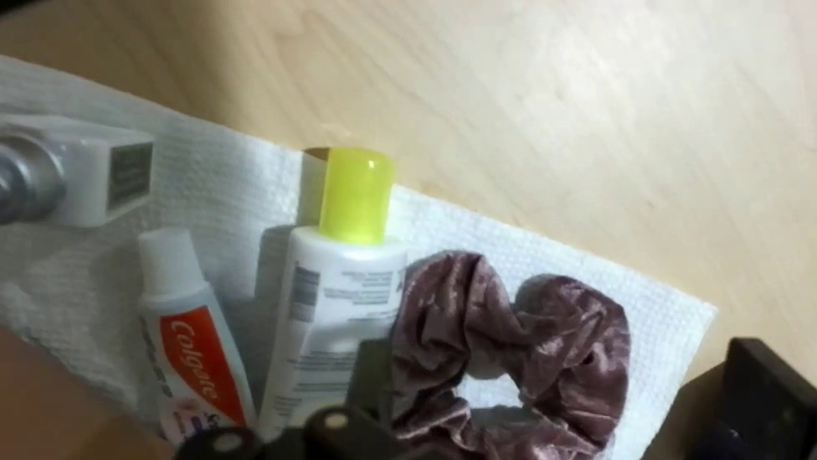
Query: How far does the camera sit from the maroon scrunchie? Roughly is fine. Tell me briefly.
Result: From the lens, the maroon scrunchie is about 23 centimetres away.
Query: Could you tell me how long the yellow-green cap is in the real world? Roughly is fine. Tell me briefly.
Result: At its longest, the yellow-green cap measures roughly 3 centimetres.
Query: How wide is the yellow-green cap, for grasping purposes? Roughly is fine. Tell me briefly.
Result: In reality, the yellow-green cap is 2 centimetres wide.
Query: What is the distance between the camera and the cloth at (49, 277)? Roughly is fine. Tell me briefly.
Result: Seen from the camera, the cloth at (49, 277) lies at a depth of 20 centimetres.
